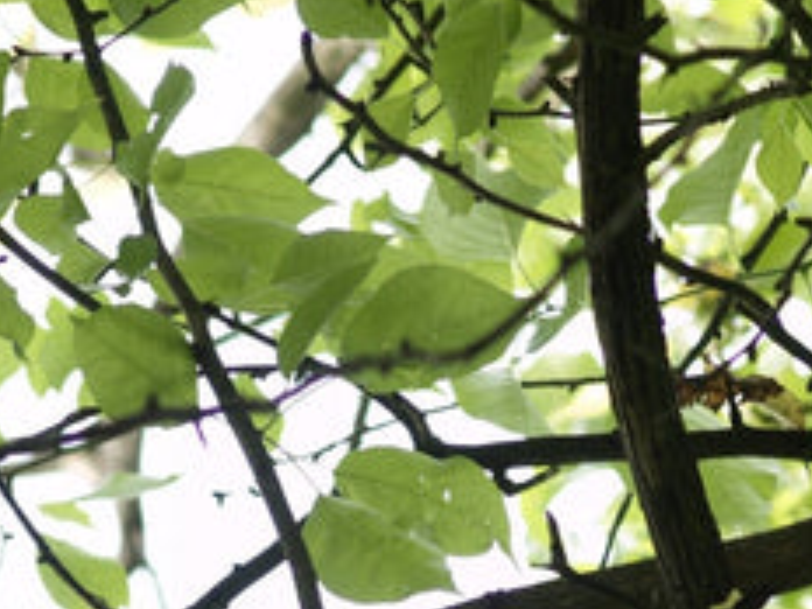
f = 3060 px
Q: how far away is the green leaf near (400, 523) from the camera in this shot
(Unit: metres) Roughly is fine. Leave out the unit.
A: 1.8
